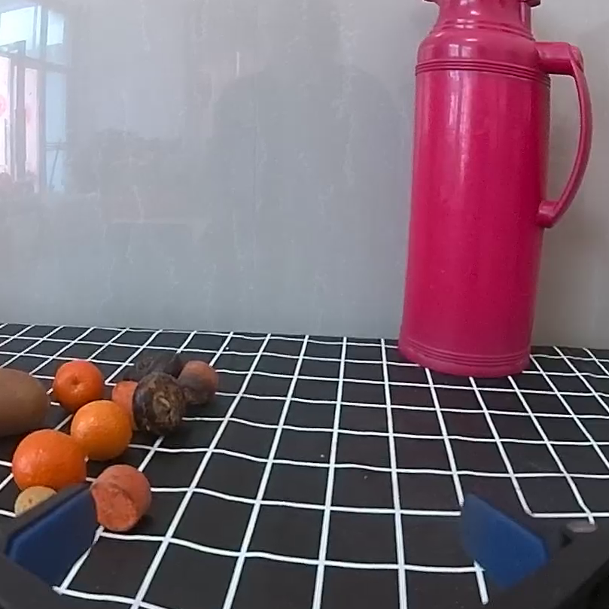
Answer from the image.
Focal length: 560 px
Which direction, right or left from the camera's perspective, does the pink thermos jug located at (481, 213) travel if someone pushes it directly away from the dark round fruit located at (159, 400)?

right

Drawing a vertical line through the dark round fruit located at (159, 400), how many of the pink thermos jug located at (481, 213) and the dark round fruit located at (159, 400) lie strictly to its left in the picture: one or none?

none

